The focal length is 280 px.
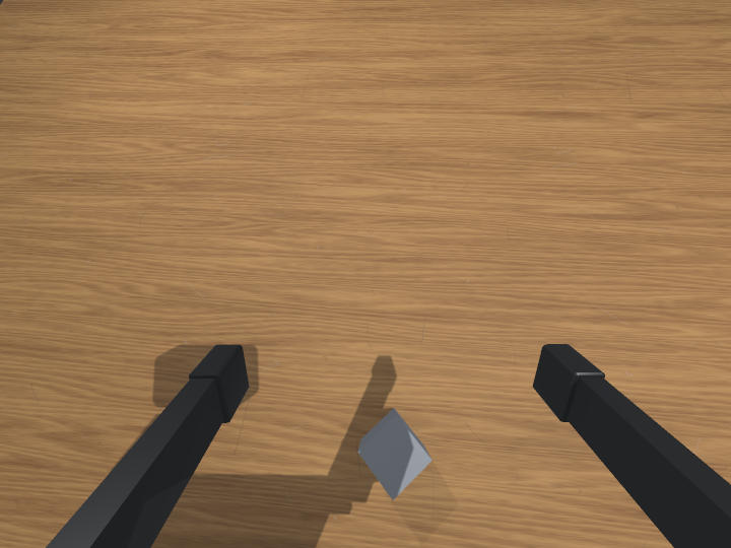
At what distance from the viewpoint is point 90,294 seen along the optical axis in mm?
253

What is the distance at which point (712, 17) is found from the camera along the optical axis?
0.323 m

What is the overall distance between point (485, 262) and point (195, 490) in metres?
0.287

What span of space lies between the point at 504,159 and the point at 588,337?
0.584ft

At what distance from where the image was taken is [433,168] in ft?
0.909

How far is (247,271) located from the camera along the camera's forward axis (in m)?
0.252

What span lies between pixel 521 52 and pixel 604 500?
432 millimetres

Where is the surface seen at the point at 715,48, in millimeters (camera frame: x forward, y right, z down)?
(308, 389, -251)

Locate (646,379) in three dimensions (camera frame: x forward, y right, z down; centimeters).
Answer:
(20.9, 21.2, 7.9)

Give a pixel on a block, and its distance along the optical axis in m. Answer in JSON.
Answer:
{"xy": [394, 454], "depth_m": 0.174}

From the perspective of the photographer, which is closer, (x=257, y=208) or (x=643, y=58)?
(x=257, y=208)

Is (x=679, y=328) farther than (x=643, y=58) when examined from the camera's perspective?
No

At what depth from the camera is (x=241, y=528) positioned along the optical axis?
0.193m

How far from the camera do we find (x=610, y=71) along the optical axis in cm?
30.5

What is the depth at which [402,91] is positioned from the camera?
1.020ft

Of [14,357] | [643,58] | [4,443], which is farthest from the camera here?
[643,58]

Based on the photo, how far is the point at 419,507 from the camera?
19.1cm

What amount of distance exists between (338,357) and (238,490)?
115 millimetres
